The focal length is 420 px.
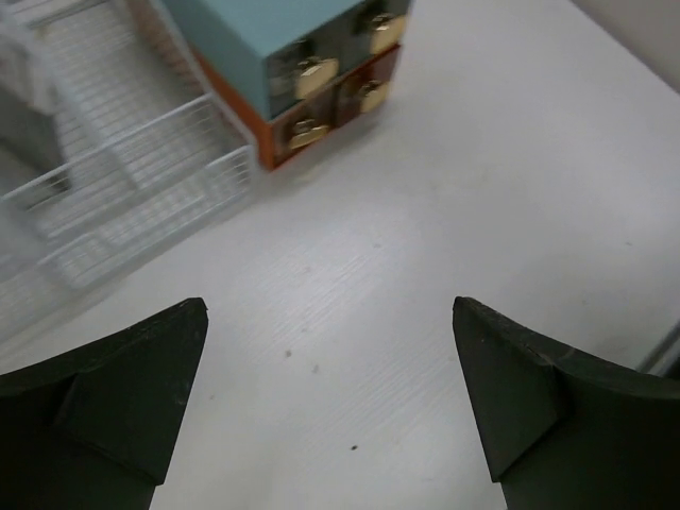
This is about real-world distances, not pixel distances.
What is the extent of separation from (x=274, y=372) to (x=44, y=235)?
0.241m

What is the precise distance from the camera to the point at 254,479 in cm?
32.1

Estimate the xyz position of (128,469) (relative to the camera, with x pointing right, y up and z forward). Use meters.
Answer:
(-0.051, -0.049, 0.097)

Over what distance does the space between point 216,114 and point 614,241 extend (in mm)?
427

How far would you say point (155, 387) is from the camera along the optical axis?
0.366 feet

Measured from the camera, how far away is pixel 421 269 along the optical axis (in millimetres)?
398

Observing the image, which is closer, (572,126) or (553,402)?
(553,402)

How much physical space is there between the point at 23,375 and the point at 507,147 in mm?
475

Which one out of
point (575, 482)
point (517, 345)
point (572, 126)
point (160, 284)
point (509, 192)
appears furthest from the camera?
point (572, 126)

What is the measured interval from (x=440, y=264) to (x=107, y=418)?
0.346m

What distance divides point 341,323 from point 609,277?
10.92 inches

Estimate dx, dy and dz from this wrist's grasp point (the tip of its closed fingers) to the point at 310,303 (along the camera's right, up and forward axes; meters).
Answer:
(-0.023, -0.022, 0.225)

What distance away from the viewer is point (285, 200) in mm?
407

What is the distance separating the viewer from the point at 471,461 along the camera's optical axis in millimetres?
343

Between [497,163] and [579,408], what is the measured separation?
16.61 inches

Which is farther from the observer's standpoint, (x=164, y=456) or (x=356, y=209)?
(x=356, y=209)

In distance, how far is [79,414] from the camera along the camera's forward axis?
0.262 feet

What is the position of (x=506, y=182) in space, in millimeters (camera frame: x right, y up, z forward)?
(175, 84, 443)

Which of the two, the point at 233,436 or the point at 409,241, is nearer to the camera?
the point at 233,436

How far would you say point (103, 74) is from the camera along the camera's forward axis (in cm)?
43.5

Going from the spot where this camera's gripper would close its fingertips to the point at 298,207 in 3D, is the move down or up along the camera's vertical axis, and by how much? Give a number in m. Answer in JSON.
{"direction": "up", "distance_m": 0.068}

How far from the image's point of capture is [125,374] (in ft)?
0.318

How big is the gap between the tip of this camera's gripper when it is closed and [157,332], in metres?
0.058

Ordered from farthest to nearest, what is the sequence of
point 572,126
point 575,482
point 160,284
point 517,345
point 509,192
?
point 572,126 > point 509,192 > point 160,284 > point 517,345 > point 575,482

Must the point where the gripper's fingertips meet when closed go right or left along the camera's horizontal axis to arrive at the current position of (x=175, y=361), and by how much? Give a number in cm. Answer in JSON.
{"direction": "left", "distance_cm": 4.5}

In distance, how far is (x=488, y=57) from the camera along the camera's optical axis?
504 millimetres

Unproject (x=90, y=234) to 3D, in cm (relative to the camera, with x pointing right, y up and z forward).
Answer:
(-22.8, 2.4, 37.3)
